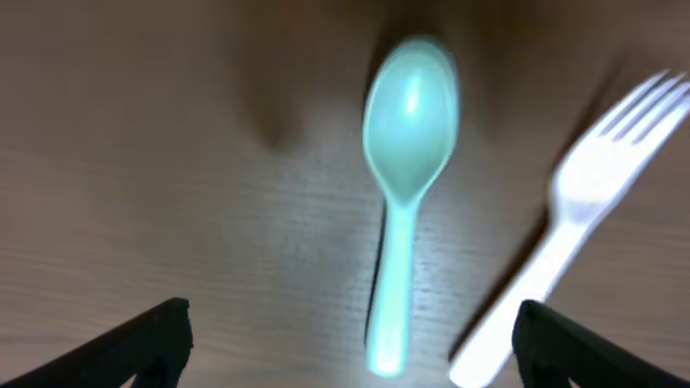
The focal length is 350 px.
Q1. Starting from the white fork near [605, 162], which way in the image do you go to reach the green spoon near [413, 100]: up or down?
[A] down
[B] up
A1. [B]

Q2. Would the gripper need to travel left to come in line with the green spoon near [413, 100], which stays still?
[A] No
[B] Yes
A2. [A]

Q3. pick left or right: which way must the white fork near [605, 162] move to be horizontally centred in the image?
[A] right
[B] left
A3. [B]

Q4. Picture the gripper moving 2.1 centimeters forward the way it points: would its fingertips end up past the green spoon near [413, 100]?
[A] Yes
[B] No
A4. [B]

